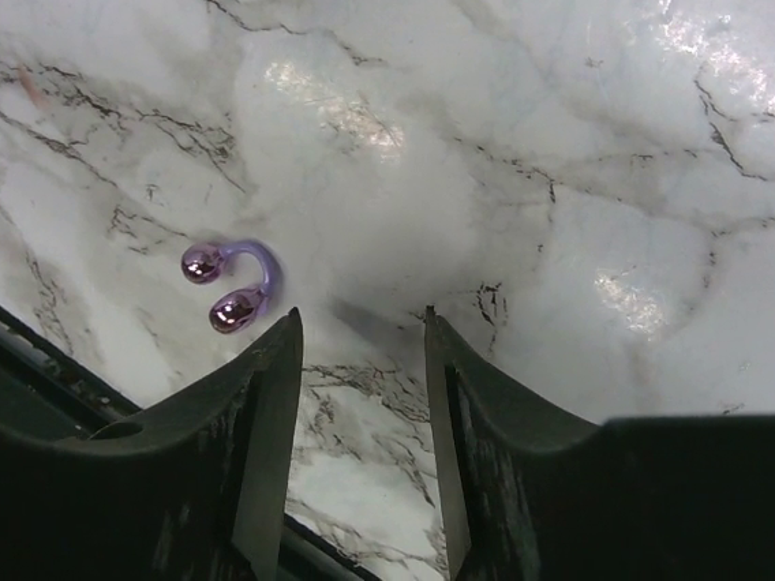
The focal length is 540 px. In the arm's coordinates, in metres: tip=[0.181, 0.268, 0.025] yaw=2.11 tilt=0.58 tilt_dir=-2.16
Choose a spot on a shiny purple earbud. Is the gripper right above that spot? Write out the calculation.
Shiny purple earbud: at (206, 261)
Spot straight below the gripper: (376, 306)
Gap right in the picture ≈ -0.051 m
Gap up in the picture ≈ 0.013 m
Picture right, in the arm's axes = (cos(yaw), sin(yaw)) = (cos(2.11), sin(2.11)) = (-0.513, 0.858)
Picture up, in the arm's axes = (-sin(yaw), cos(yaw)) = (-0.858, -0.513)
Move = gap right × picture right + gap up × picture up = -0.051 × (-0.513, 0.858) + 0.013 × (-0.858, -0.513) = (0.015, -0.050) m
Target = tip + move = (0.181, 0.268) + (0.015, -0.050) = (0.196, 0.218) m
Distance to move = √(0.015² + (-0.050)²) = 0.052 m
Lined up (within 0.02 m)? 0.052 ≥ 0.02, so no
